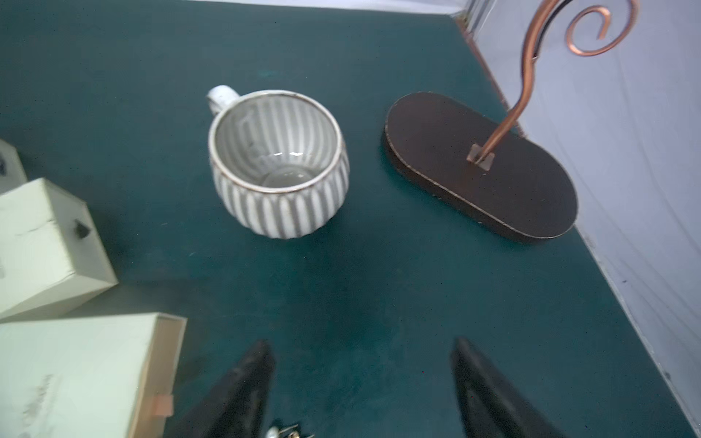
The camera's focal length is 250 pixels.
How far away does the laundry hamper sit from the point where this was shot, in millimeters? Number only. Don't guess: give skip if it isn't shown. skip
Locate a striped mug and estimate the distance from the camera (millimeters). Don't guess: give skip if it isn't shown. (278, 163), 230 mm
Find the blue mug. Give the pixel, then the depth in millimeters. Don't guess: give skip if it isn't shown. skip
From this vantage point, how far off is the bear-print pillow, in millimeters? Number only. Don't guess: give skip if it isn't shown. skip
